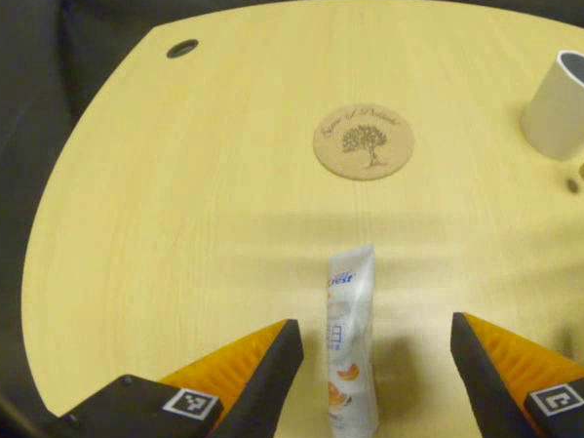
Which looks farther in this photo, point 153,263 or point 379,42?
point 379,42

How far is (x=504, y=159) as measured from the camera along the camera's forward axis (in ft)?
0.784

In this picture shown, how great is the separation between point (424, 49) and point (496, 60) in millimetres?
106

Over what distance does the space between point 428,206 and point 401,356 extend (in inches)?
5.36

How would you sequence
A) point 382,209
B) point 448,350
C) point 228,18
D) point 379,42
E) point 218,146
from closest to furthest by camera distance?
point 448,350
point 382,209
point 218,146
point 379,42
point 228,18

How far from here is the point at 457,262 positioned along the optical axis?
0.209 m

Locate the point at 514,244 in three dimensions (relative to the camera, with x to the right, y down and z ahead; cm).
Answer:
(17.6, 2.7, 20.4)

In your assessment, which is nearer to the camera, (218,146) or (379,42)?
(218,146)

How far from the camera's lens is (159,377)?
8.24 inches

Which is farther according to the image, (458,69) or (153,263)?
(458,69)

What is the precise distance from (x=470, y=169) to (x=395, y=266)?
4.93 inches

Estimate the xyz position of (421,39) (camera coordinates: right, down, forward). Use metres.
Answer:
(0.166, -0.288, 0.342)

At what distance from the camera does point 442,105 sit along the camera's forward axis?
28.0 centimetres

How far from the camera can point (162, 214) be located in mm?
274

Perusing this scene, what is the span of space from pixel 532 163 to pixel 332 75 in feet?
0.812

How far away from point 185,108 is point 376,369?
353mm

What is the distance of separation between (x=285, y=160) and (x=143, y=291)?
18.4cm

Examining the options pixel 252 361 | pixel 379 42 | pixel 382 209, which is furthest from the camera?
pixel 379 42

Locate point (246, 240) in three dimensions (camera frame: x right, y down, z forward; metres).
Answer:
(-0.037, 0.020, 0.249)

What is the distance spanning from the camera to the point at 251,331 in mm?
216

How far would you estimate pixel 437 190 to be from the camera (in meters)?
0.238

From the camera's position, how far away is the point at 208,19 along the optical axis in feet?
1.541

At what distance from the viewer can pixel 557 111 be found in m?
0.185
